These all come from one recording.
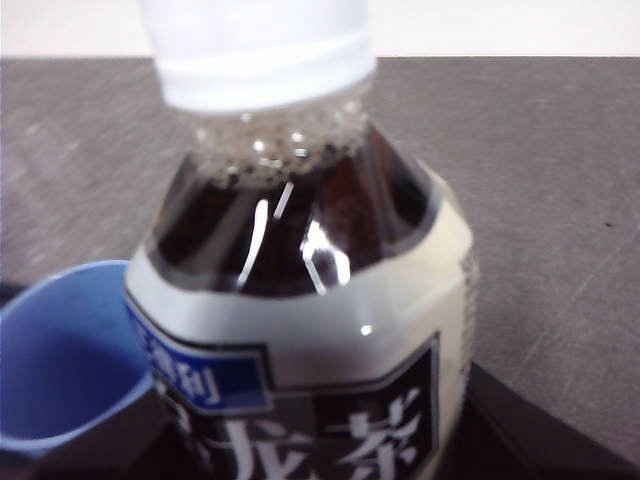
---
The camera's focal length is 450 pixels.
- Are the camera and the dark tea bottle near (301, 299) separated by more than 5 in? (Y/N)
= N.
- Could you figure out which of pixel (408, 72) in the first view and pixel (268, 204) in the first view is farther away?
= pixel (408, 72) in the first view
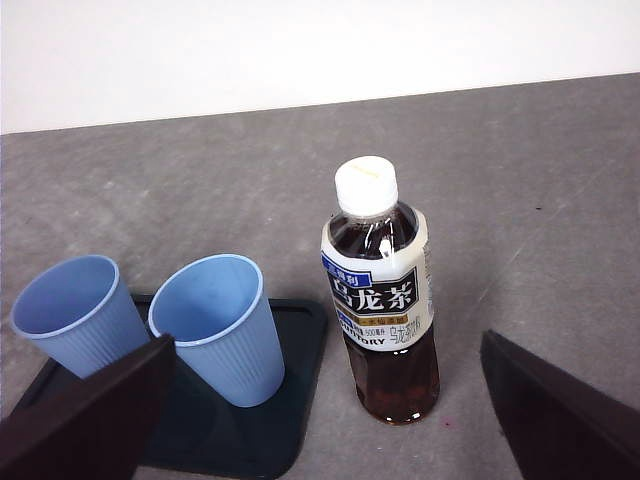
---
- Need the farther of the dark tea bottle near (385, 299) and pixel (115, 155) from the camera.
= pixel (115, 155)
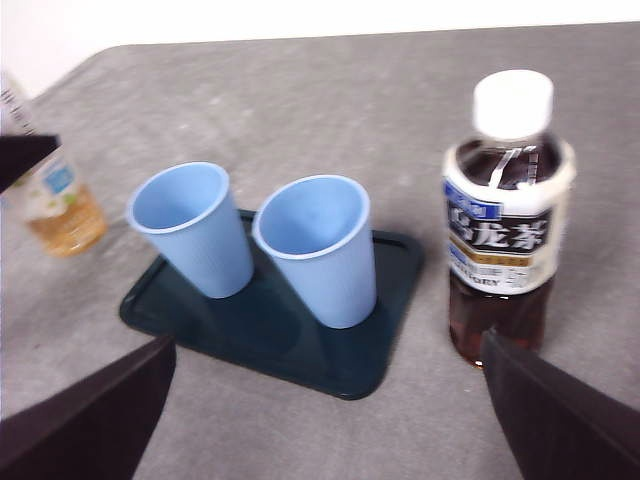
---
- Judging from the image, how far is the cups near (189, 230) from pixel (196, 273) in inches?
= 2.2
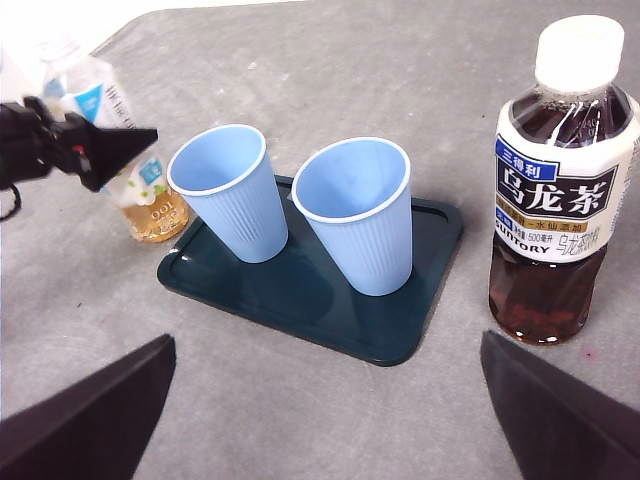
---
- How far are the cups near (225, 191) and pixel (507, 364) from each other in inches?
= 10.6
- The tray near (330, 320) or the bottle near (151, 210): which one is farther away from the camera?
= bottle
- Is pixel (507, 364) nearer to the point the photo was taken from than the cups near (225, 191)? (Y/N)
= Y.
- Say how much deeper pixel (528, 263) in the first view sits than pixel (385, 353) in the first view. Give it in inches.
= 10.1
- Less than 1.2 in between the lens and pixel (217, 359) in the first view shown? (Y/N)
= N.
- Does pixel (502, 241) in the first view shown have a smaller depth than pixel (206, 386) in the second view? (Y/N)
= Y.
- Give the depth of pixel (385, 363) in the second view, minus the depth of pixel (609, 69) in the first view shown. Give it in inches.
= -8.2
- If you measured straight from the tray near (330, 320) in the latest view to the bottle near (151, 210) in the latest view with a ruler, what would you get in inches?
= 8.5
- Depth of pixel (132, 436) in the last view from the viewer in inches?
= 4.0
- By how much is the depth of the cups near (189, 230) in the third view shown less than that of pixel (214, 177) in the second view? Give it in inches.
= 11.4
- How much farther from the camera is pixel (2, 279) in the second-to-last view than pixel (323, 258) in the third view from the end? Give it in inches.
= 10.6
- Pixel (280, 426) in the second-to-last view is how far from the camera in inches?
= 12.9
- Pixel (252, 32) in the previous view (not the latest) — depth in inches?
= 31.1
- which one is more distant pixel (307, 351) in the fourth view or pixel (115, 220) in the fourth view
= pixel (115, 220) in the fourth view
